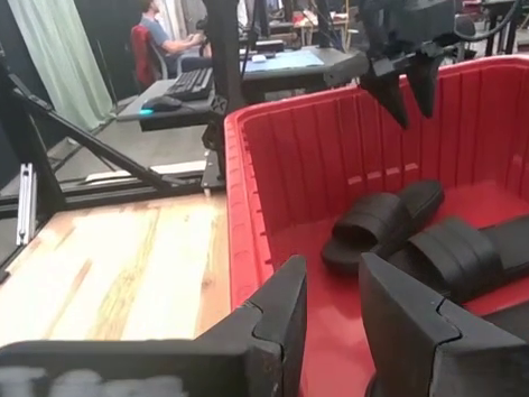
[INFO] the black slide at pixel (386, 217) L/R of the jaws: right
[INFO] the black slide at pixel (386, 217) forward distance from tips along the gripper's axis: 34cm
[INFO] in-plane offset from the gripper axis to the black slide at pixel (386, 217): right 10cm and down 12cm
